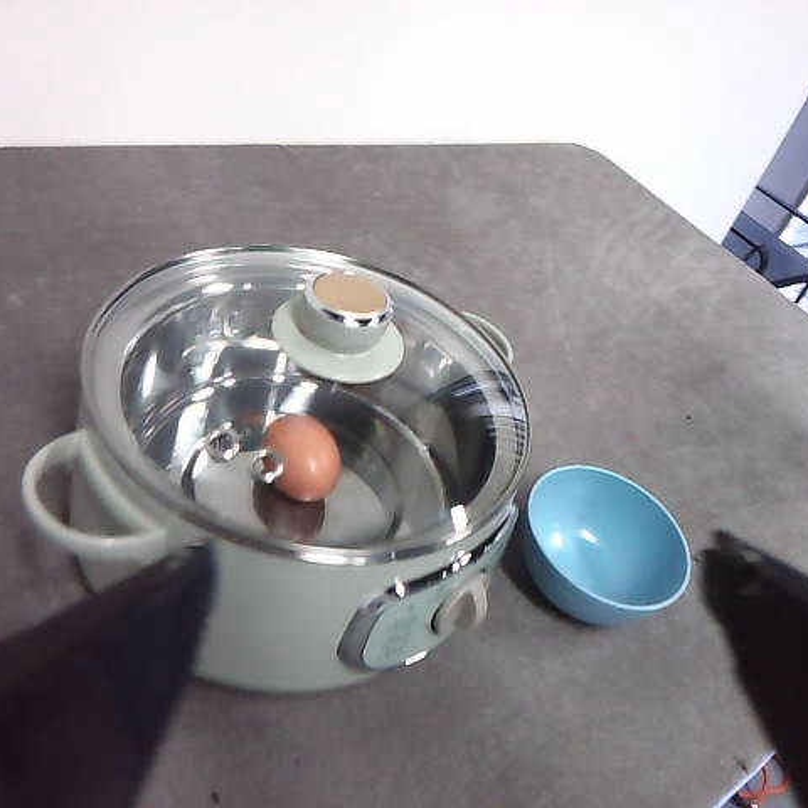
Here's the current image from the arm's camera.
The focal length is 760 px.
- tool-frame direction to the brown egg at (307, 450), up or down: Down.
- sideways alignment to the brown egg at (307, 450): Left 3.7 inches.
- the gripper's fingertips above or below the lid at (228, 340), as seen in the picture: Below.
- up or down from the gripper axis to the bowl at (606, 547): Down.
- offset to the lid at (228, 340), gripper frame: Left 5.5 inches, down 2.0 inches and forward 12.7 inches.
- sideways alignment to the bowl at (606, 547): Right 4.1 inches.
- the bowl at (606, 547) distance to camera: 21.7 inches.
